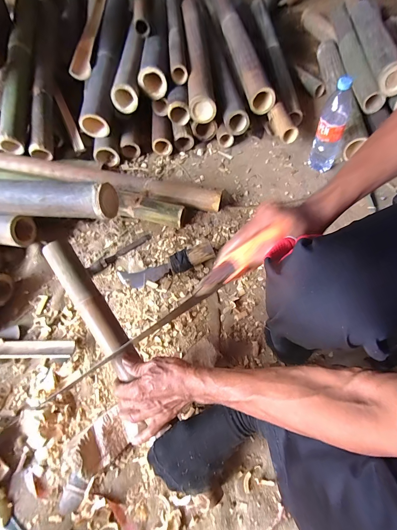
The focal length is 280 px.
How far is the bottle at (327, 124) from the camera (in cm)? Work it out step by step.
Edge pixels: (346, 75), (320, 173)
Physical size ≈ 26.7 cm
Apparent size = √((346 − 320)² + (173 − 75)²) = 101 px
Depth = focal length × physical size ÷ apparent size = 280 × 26.7 ÷ 101 = 74.0 cm
